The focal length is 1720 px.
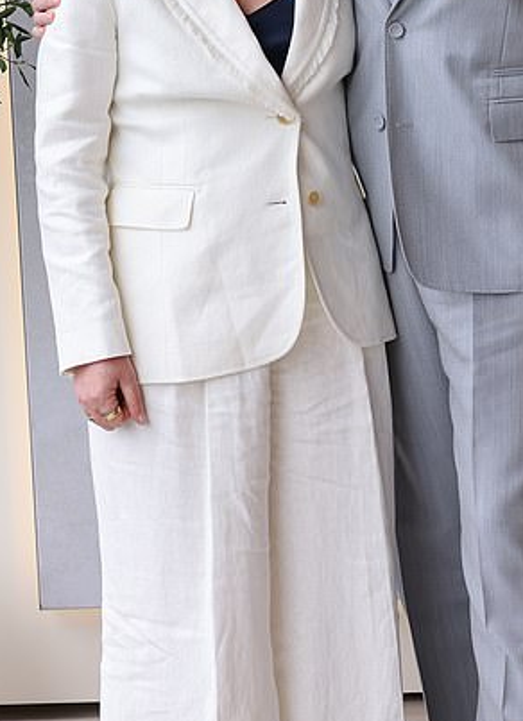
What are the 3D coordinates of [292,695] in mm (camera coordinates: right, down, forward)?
(48, 498, 2587)

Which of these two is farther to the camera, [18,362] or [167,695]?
[18,362]

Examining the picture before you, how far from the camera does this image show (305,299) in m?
2.44

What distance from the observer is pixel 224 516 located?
2.46m

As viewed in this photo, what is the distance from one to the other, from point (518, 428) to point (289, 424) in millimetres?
331

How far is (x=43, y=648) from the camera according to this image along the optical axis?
354 centimetres

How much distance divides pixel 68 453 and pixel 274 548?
0.93 metres

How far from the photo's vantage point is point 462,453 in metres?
2.53

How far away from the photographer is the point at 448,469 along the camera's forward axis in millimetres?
2674

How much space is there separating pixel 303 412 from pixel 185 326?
0.23 m

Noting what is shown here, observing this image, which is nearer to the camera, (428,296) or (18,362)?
(428,296)

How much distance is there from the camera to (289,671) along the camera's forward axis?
258 centimetres

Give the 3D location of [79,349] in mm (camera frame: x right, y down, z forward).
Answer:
(-253, -16, 2415)

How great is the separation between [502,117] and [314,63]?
28 centimetres

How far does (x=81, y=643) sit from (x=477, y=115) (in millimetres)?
1608

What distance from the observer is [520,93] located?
238cm

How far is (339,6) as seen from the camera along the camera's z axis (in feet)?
8.08

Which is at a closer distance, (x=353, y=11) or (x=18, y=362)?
(x=353, y=11)

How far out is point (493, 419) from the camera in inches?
97.2

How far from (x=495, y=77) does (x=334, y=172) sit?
270mm

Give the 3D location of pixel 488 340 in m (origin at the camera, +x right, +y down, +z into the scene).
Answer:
(0.33, -0.03, 2.45)
